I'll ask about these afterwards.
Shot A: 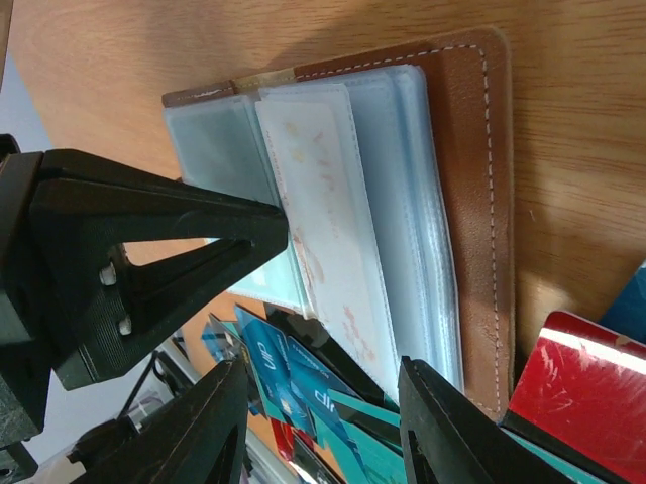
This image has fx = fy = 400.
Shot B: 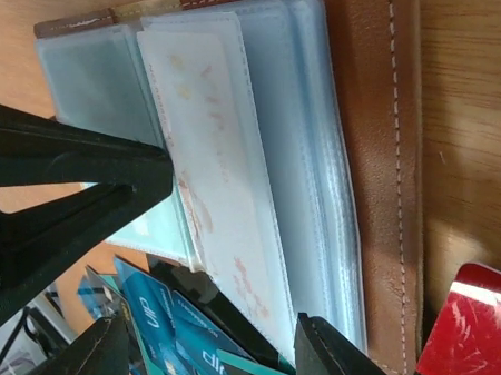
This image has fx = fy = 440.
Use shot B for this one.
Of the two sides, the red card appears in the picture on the right.
